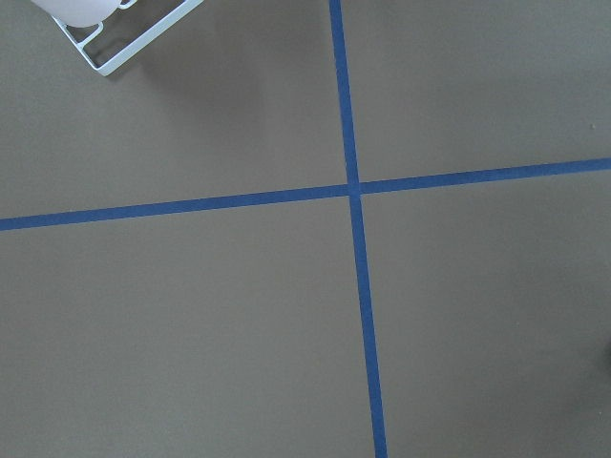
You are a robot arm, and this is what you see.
Checking: how far is the point at [244, 156] from my camera right now? 14.9 inches.
depth of the point at [39, 84] 15.1 inches.
How far is the point at [244, 156] away from the point at [536, 94]? 9.9 inches.
Distance of the point at [195, 161] from the lens? 15.0 inches.
